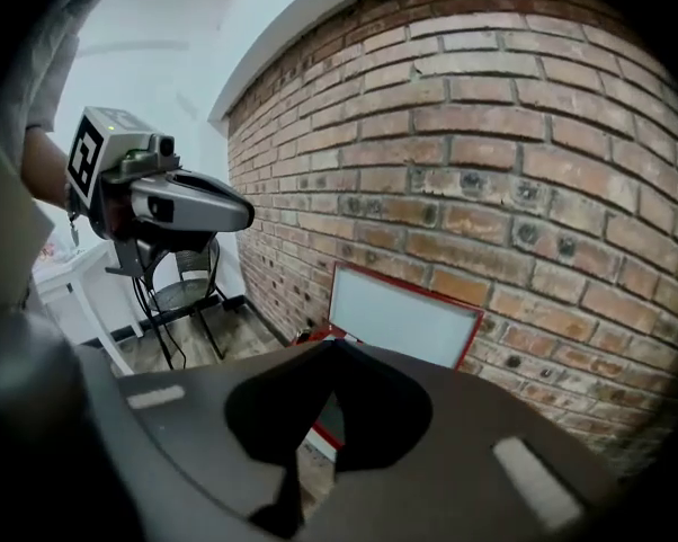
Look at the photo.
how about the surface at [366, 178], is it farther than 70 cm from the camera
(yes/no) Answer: No
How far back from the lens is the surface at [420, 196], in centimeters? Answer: 28.8 cm
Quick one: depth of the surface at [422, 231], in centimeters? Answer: 30.8 cm
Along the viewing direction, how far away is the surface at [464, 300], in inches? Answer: 11.4 in
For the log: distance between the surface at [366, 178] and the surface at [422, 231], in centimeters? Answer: 17.2 cm
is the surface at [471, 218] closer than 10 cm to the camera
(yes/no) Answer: No
